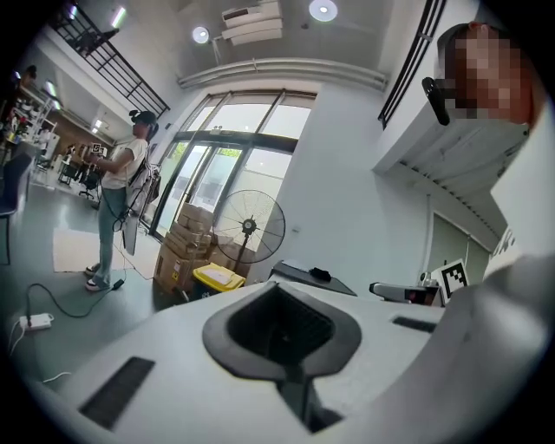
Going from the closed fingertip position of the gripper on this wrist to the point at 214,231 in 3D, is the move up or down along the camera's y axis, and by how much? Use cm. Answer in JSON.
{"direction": "down", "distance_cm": 6.6}

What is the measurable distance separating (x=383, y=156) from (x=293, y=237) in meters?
1.604

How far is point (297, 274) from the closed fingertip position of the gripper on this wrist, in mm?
862

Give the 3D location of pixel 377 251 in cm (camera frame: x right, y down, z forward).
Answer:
(130.0, 39.0, 143.2)

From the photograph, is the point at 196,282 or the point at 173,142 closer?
the point at 196,282

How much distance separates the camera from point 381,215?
150.3cm

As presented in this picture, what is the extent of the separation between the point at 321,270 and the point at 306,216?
2.417 feet

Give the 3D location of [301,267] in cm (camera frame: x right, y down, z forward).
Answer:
(21.5, 41.6, 112.0)

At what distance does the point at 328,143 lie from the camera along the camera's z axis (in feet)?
5.909

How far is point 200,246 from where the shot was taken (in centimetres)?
133.7

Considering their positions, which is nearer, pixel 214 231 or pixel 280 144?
pixel 214 231

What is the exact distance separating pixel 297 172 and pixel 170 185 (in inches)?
112.69

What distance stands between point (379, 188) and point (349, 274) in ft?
4.177

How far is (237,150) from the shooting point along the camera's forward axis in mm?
2420

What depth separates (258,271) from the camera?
1.590m

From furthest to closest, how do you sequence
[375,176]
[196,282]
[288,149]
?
[288,149]
[375,176]
[196,282]

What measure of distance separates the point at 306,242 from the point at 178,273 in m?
1.488

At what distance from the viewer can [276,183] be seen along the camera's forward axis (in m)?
2.159

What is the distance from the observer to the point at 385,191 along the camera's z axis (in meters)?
1.549

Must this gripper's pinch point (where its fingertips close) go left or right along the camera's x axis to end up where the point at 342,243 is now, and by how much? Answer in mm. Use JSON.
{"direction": "right", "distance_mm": 801}

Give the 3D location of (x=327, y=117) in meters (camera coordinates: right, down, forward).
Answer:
(0.900, -1.867, 1.908)

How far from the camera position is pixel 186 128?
9.646 ft

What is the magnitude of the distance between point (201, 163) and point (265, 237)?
7.530 ft

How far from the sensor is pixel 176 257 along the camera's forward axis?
1141 millimetres

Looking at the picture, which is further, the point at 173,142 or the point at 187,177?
the point at 173,142

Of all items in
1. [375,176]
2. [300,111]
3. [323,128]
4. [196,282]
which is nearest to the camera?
[196,282]

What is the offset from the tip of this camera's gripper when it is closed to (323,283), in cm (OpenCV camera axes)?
(32.5, 39.2, 74.5)
